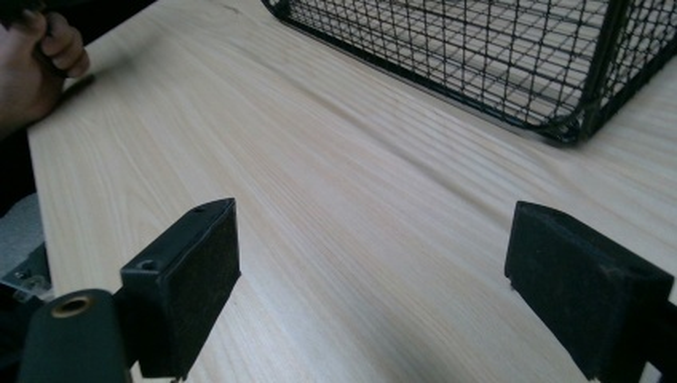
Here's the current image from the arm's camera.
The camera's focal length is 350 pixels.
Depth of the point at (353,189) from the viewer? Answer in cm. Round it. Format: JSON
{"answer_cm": 21}
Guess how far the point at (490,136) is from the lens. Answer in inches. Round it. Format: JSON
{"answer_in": 8}
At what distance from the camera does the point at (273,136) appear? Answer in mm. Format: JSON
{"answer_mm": 254}
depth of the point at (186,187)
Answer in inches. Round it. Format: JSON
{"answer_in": 10}
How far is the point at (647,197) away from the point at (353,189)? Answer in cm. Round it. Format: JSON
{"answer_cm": 14}
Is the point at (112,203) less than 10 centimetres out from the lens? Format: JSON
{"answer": false}
